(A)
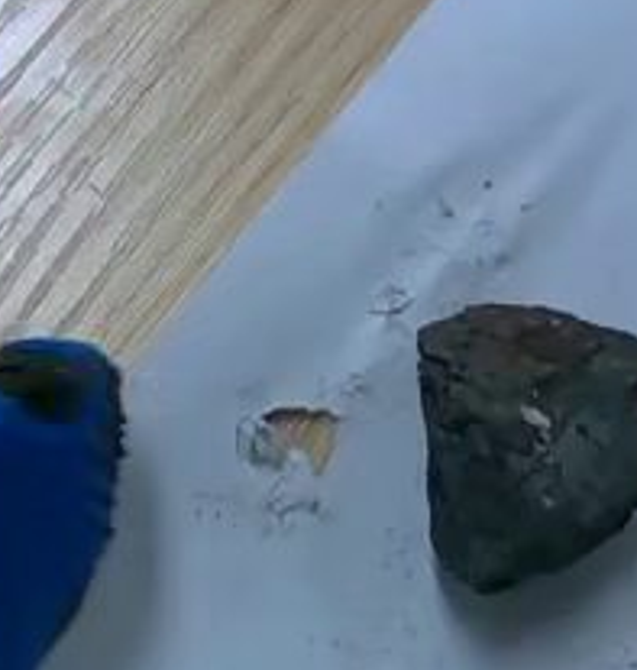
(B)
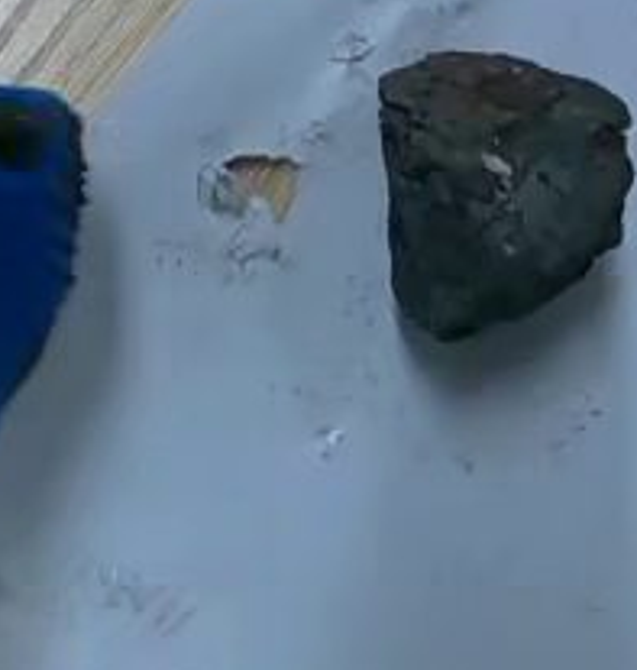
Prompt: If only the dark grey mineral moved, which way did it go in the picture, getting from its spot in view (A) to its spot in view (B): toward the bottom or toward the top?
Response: Toward the top

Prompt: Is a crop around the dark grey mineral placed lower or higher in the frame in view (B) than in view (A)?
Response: Higher

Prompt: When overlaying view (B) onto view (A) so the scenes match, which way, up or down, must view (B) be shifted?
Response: Down

